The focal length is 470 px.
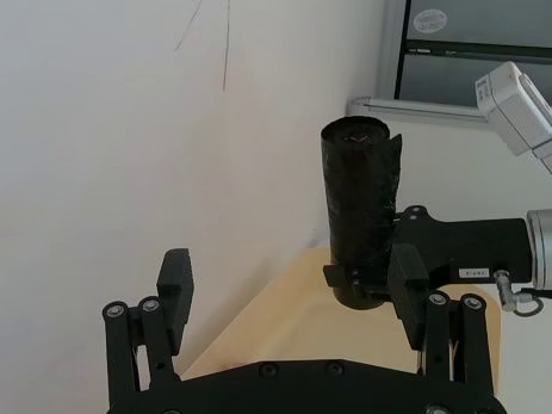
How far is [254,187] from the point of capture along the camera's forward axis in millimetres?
568

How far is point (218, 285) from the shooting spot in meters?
0.524

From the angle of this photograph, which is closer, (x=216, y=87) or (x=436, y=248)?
(x=436, y=248)

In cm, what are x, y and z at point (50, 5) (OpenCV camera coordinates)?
(-12.1, -10.8, 24.8)

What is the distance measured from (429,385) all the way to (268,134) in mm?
493

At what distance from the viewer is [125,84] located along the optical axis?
1.042 feet

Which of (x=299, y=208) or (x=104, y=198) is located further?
(x=299, y=208)

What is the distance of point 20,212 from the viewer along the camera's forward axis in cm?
25.7

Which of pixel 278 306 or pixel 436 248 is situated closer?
pixel 436 248

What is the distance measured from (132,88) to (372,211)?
184 millimetres

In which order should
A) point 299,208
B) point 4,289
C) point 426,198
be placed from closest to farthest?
point 4,289 < point 299,208 < point 426,198

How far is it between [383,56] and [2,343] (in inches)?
43.80

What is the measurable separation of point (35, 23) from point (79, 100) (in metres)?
0.051

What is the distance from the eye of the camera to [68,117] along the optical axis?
27.6 centimetres

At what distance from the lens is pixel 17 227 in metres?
0.256

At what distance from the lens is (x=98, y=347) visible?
13.52 inches

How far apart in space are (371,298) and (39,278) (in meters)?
0.217

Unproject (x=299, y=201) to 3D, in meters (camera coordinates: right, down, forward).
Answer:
(0.039, -0.010, 0.764)

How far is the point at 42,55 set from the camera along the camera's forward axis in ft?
0.819

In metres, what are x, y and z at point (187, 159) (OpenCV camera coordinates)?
(-0.077, -0.042, 0.412)

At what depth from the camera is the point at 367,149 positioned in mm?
279

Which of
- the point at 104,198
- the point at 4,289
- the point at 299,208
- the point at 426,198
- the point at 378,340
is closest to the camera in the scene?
the point at 4,289

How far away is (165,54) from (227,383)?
0.294 m
